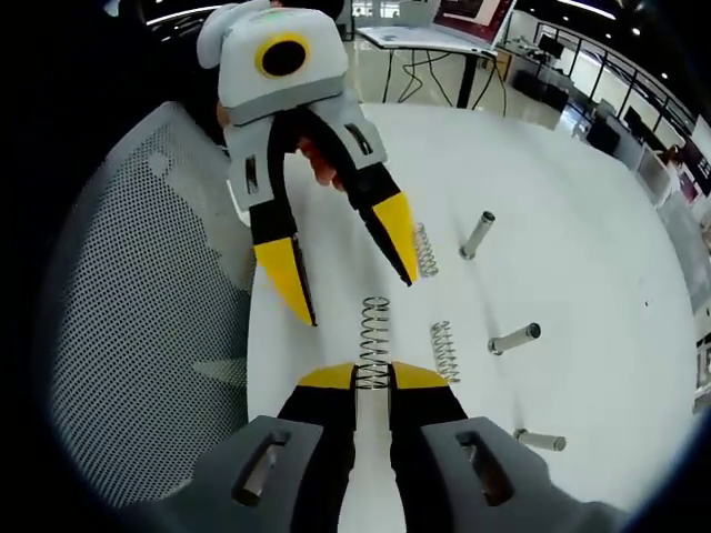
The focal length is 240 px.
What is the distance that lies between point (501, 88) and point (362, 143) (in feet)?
12.930

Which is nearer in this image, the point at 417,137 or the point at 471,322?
the point at 471,322

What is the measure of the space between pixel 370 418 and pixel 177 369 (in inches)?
6.18

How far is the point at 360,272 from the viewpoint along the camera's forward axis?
0.690 feet

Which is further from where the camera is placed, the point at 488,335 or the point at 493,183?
the point at 493,183

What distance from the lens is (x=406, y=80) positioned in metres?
1.485

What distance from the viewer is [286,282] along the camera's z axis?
0.372 ft

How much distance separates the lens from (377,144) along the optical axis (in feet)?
0.408

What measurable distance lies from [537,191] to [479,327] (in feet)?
0.802

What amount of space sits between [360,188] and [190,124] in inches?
8.03

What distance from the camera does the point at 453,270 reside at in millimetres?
209

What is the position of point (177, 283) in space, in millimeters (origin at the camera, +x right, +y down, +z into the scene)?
(-154, 17, 148)

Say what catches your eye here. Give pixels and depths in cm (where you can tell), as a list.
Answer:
- spring [374, 327]
- white table [556, 200]: 26.4 cm

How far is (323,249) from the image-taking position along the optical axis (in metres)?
0.224

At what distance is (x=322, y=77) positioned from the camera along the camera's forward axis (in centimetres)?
9.7

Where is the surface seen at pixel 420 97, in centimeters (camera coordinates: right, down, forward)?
(46.4, -137.9, 156.0)

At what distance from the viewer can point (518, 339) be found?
0.135 metres

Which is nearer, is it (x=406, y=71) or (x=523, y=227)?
(x=523, y=227)
